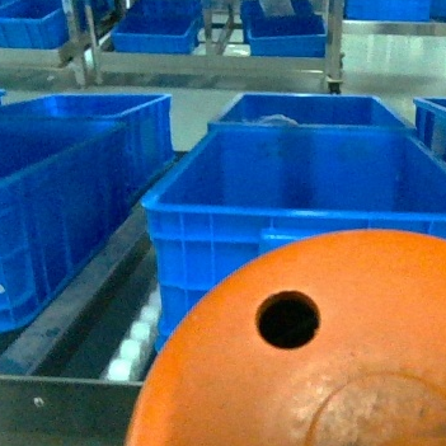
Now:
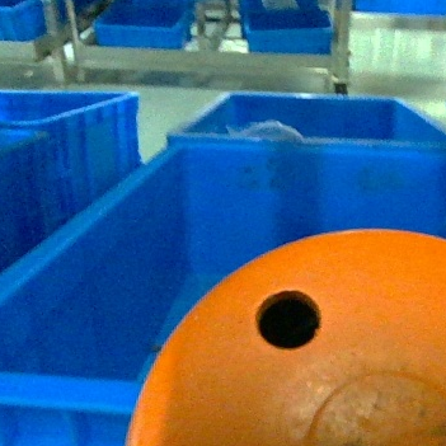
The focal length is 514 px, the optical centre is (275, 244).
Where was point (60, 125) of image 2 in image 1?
[126, 118]
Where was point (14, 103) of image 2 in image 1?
[72, 103]
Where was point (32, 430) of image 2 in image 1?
[194, 228]
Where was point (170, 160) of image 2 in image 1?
[213, 140]
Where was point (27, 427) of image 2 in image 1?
[192, 227]
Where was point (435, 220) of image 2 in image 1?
[390, 179]
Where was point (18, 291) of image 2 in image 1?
[168, 188]
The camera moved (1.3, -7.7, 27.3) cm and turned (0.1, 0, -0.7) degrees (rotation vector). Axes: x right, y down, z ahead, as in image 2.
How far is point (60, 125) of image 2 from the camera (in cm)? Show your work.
Same point in image 1: (126, 118)
Lens distortion: small
Corrected for the turn = (126, 118) rotated by (-0.1, 0, 0.7) degrees = (128, 117)
Shift in x = 128 - 60 = 68 px
Pixels from centre = 128 - 275 = -147 px
Depth = (focal length * move right - pixels from centre * move ahead) / shift = (514 * 1.3 - (-147) * 27.3) / 68 = (668.2 - (-4013.1)) / 68 = 4681.3 / 68 = 68.8 cm
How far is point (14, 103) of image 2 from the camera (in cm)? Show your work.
Same point in image 1: (72, 103)
Lens distortion: small
Corrected for the turn = (72, 103) rotated by (-0.1, 0, 0.7) degrees = (74, 101)
Shift in x = 74 - 14 = 60 px
Pixels from centre = 74 - 275 = -201 px
Depth = (focal length * move right - pixels from centre * move ahead) / shift = (514 * 1.3 - (-201) * 27.3) / 60 = (668.2 - (-5487.3)) / 60 = 6155.5 / 60 = 102.6 cm
